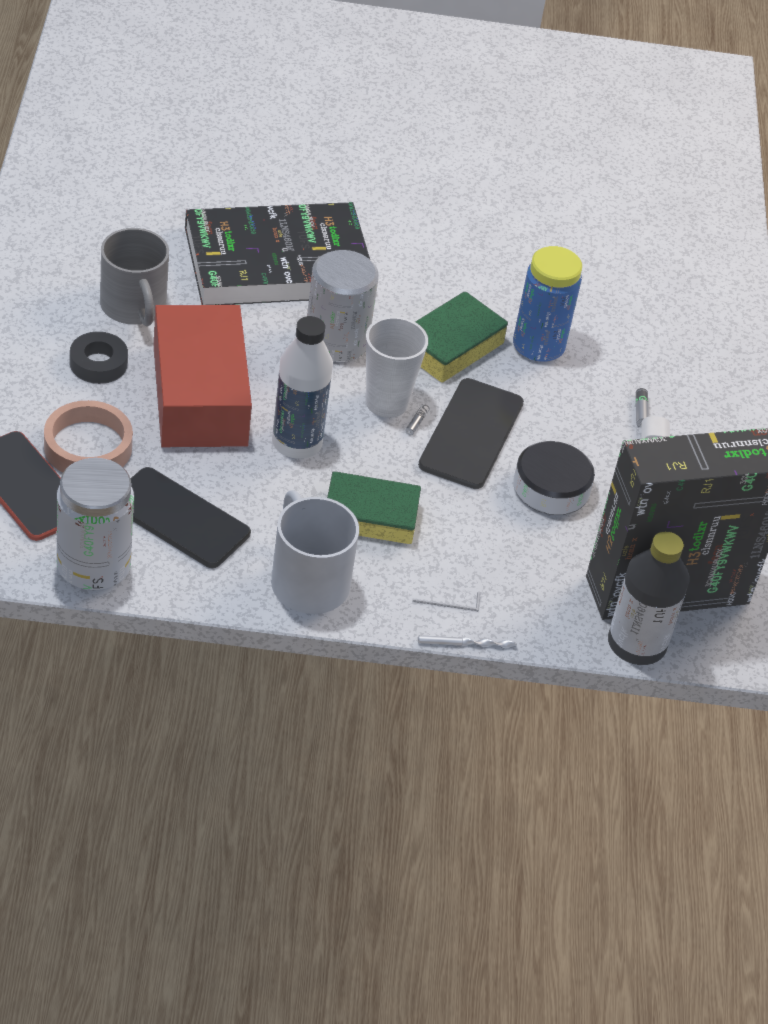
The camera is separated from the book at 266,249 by 257cm.
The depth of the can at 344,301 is 242cm.
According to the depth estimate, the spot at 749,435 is 219cm from the camera.
